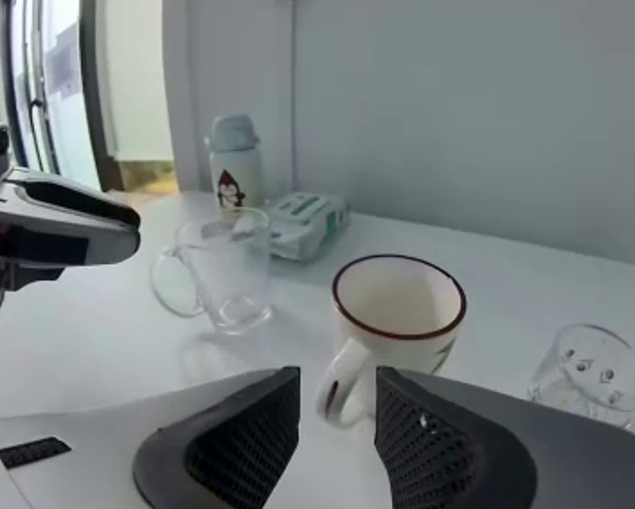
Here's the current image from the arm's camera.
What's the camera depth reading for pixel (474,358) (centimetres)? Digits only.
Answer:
21.0
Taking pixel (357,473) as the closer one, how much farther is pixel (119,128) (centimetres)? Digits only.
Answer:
103.2
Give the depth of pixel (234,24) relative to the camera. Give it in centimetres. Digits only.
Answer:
49.7
